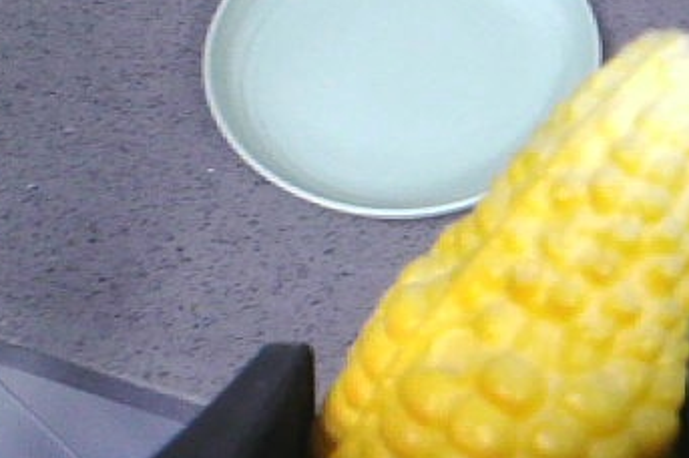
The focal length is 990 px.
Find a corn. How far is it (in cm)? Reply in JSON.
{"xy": [495, 432], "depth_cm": 9.3}
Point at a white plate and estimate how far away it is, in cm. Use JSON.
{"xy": [392, 51], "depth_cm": 52.2}
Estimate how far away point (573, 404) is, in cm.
9.5
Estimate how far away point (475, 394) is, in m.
0.095
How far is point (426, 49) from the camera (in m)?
0.523
